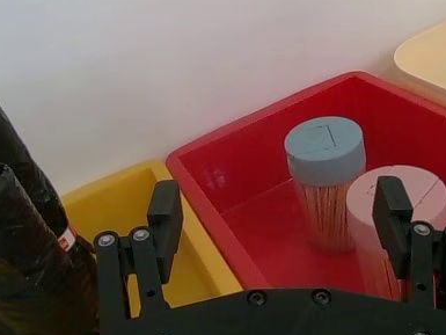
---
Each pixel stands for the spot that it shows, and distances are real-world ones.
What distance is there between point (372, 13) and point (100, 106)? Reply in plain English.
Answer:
The distance is about 0.232 m.
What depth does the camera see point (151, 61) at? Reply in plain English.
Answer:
0.322 m.
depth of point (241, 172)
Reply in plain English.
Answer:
Close to 0.366 m.
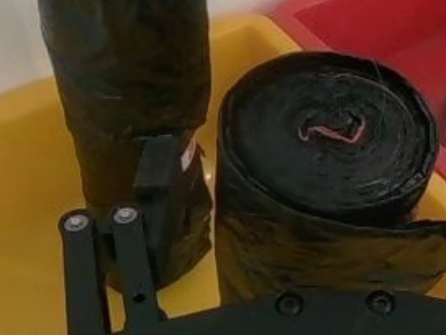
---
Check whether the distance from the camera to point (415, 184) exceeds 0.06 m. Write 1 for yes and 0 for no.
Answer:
1
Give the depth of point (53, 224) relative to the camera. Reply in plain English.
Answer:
About 0.303 m.
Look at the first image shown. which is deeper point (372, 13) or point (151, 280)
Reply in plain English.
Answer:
Farther: point (372, 13)
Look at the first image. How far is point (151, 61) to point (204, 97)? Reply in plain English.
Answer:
That's roughly 0.049 m.
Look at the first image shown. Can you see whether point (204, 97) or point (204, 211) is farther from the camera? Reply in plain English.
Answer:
That would be point (204, 97).
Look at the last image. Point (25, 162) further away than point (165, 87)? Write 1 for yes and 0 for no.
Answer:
1
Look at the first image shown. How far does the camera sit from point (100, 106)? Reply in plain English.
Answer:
Close to 0.323 m.
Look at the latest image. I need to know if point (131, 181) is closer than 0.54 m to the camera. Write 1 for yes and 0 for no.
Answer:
1
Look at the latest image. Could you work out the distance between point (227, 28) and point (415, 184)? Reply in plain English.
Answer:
Looks like 0.172 m.
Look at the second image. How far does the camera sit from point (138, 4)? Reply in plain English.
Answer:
0.165 m.
